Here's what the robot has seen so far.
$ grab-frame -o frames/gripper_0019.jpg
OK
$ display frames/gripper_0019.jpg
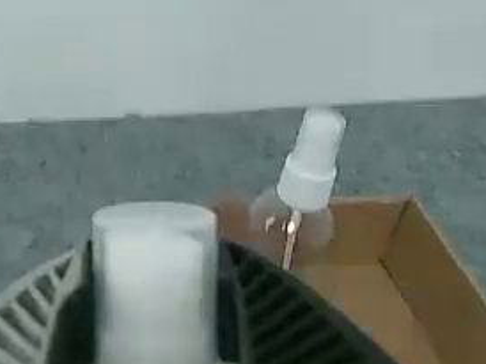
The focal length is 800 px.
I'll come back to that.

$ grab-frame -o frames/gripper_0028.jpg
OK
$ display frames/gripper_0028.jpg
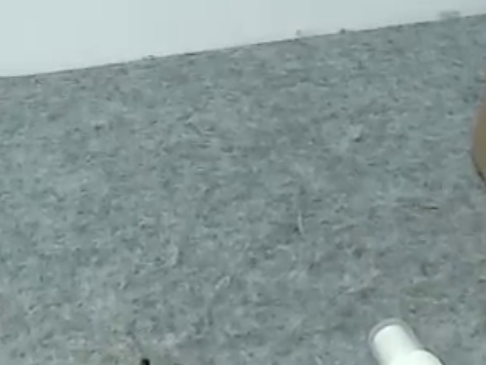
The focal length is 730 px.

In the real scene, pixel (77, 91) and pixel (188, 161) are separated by 12.4 cm, point to point.
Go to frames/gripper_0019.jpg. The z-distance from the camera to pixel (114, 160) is 62.6 cm.
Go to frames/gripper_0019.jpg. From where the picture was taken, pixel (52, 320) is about 10.7 cm away.
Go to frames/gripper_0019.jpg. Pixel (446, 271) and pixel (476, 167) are 21.4 cm apart.
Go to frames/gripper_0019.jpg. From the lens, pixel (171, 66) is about 67.7 cm away.
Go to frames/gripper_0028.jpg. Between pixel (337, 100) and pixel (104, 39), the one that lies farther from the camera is pixel (104, 39).
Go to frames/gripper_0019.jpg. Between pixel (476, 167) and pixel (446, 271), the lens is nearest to pixel (446, 271).
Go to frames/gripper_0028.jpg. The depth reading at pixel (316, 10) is 61.8 cm.
